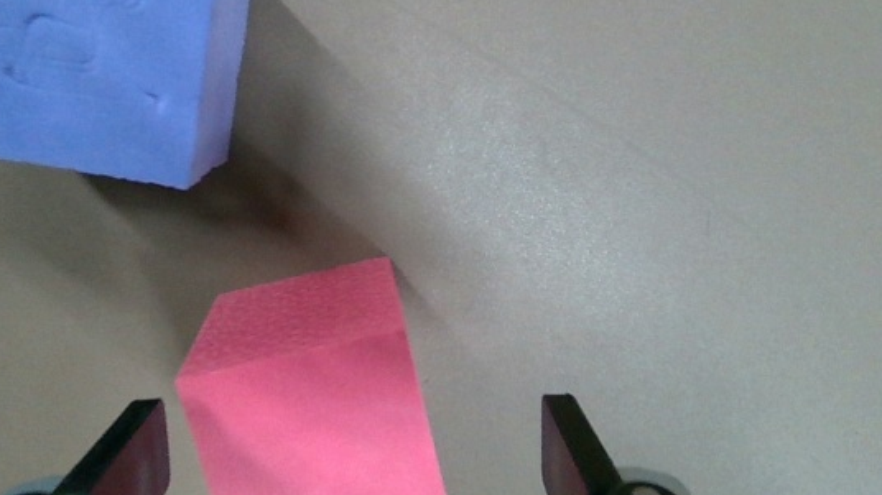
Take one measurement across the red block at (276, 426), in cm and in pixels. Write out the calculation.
Real size ≈ 5.4 cm
Edges: (197, 445), (419, 392)
Size in the image = √((419 − 197)² + (445 − 392)²) = 228 px
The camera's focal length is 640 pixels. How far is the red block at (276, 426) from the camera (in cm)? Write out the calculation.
Distance from the camera = focal length × real size ÷ size in the image = 640 × 5.4 ÷ 228 = 15.2 cm
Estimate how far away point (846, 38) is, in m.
0.22
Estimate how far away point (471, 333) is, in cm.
22.4
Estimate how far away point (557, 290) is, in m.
0.22
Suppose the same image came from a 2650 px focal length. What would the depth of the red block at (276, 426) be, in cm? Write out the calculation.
Distance from the camera = focal length × real size ÷ size in the image = 2650 × 5.4 ÷ 228 = 62.8 cm
